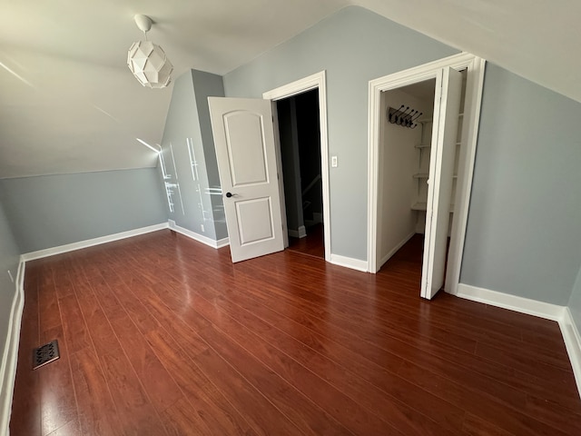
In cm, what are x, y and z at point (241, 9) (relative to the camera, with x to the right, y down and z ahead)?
(-40, -173, 190)

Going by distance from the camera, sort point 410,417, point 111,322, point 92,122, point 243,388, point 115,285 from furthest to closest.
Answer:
point 92,122 > point 115,285 > point 111,322 > point 243,388 > point 410,417

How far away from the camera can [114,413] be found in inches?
47.3

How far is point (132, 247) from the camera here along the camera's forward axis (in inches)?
153

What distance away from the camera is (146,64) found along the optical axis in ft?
5.82

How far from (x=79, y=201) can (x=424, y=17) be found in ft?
17.3

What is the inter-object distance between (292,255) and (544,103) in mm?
2560

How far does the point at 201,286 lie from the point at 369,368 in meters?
1.79

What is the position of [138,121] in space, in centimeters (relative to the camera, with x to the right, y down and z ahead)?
(-242, -154, 364)

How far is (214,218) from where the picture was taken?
3.51m

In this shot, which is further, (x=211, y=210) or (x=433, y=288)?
(x=211, y=210)

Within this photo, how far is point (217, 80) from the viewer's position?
327 centimetres

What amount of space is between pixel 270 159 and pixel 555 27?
2.51 m

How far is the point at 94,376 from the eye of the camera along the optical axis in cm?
143

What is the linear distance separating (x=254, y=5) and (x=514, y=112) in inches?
81.8

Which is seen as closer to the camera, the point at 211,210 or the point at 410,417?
the point at 410,417

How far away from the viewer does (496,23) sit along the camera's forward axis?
0.84 m

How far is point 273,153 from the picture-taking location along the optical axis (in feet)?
9.66

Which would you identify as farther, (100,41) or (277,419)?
(100,41)

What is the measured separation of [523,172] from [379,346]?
1526mm

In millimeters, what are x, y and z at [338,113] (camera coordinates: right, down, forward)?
(476, -1046, 2281)

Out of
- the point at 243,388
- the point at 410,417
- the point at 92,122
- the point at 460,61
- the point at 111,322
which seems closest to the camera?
the point at 410,417

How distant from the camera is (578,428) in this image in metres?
1.01
